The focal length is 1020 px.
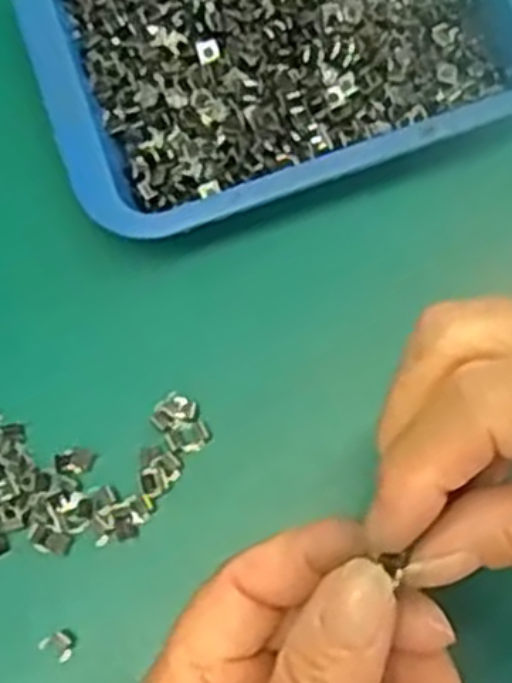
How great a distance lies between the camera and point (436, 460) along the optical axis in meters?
0.203

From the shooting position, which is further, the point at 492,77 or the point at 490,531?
the point at 492,77

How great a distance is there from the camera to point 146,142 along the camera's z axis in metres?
0.331

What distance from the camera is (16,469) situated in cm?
31.8

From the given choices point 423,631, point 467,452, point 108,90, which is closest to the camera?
point 467,452

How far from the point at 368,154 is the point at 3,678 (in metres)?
0.189

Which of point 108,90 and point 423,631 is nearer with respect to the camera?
point 423,631

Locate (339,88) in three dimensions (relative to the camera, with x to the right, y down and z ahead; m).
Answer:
(0.027, -0.080, 0.324)

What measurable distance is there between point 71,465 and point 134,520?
26 mm

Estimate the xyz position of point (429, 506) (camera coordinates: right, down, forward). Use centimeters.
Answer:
(3.6, 3.4, 20.8)

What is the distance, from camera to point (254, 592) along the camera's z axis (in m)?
0.235

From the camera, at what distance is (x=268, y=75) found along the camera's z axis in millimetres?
323

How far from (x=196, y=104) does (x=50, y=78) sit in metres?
0.046

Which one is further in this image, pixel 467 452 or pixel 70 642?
pixel 70 642

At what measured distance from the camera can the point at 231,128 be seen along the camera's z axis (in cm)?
32.3

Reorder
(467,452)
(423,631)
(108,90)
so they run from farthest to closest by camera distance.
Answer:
1. (108,90)
2. (423,631)
3. (467,452)

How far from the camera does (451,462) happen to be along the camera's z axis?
20.3 centimetres

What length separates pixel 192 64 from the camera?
1.086 ft

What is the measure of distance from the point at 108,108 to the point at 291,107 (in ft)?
0.194

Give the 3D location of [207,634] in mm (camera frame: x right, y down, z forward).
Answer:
(-11, 67, 234)

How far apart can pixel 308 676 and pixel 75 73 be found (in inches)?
8.06

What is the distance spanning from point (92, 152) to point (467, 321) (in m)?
0.155

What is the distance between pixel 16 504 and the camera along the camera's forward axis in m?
0.314
